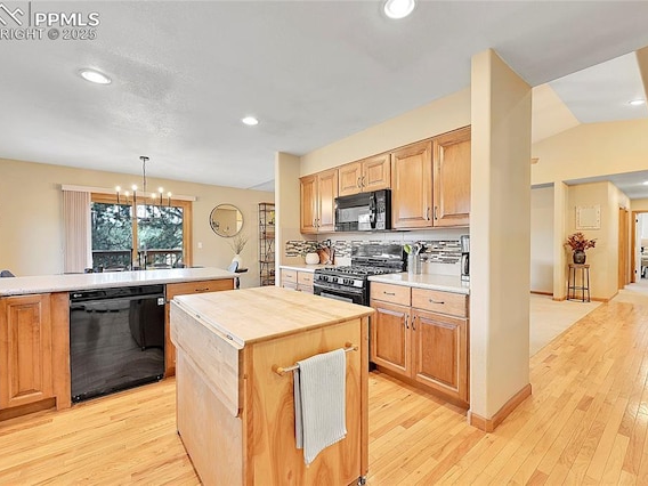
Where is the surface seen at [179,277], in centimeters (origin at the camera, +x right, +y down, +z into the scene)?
(-131, 32, 279)

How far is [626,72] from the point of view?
3523 mm

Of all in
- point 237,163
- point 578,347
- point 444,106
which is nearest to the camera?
point 444,106

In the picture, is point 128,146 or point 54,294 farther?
point 128,146

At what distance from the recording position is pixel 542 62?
2.13 m

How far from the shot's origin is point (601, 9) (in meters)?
1.63

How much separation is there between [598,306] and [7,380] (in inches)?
316

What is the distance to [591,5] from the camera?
5.25ft

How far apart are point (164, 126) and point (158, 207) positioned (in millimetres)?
3415

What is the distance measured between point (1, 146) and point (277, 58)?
434cm

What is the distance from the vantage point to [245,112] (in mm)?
3009

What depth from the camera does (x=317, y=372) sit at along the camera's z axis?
4.20 ft

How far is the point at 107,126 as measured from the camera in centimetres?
330

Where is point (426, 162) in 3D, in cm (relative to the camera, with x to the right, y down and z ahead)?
(96, -75, 289)

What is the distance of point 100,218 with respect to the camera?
18.5 ft

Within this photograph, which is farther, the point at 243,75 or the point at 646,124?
the point at 646,124

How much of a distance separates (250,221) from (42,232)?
3.79 metres

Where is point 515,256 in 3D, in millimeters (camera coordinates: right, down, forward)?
(1437, 100, 2330)

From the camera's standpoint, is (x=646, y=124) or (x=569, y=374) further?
(x=646, y=124)

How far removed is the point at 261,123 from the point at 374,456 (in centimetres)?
310

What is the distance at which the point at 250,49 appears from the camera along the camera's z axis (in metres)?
2.00

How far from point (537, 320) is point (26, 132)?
721cm

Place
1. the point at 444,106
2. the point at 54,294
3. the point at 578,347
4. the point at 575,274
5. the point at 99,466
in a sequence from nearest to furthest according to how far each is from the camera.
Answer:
the point at 99,466
the point at 54,294
the point at 444,106
the point at 578,347
the point at 575,274
